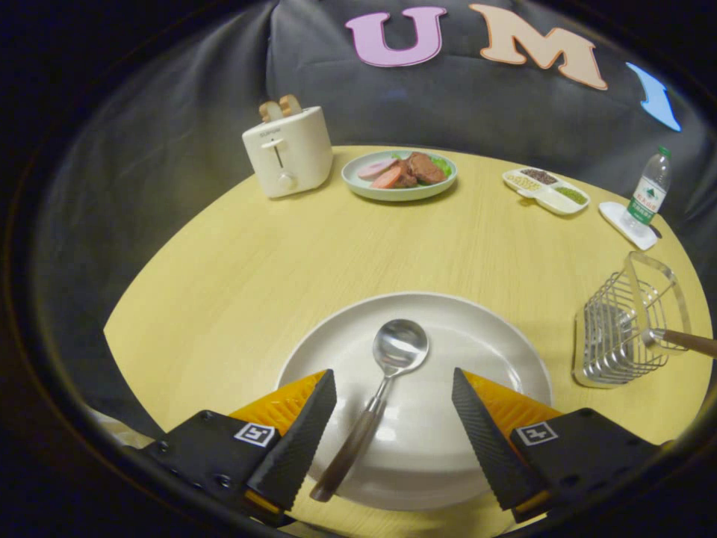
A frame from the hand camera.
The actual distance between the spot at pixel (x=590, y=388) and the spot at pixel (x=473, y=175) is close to 458 mm.
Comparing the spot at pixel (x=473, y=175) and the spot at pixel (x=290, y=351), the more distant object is the spot at pixel (x=473, y=175).
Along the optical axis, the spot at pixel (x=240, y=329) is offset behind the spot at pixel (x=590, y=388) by 135 mm.
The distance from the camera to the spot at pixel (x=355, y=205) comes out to 394 mm.
